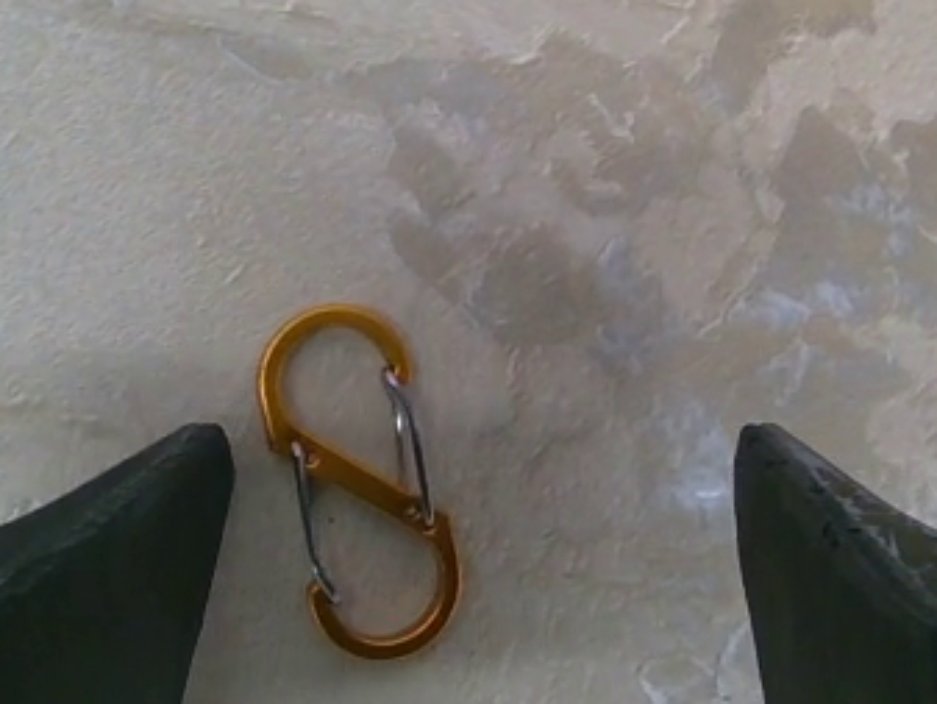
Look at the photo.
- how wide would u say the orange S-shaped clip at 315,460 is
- 1.9 cm
